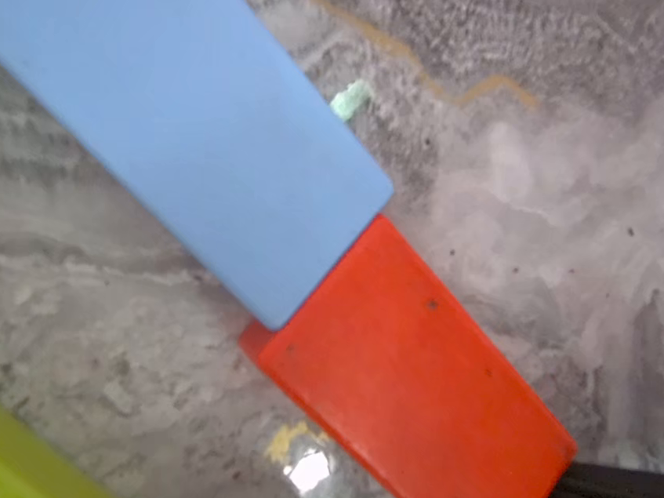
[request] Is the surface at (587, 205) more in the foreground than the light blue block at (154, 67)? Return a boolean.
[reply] False
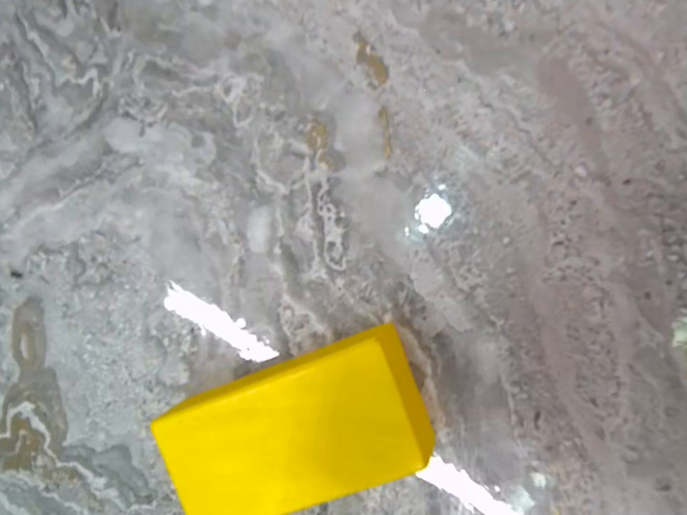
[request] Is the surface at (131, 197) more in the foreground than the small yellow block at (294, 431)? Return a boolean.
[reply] False
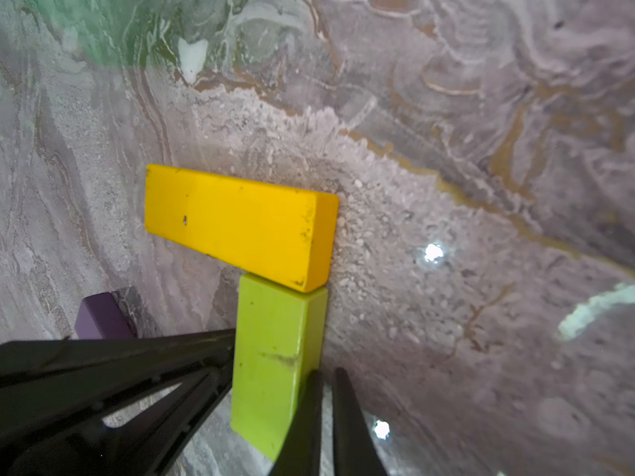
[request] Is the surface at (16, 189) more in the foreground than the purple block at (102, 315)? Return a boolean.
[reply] False
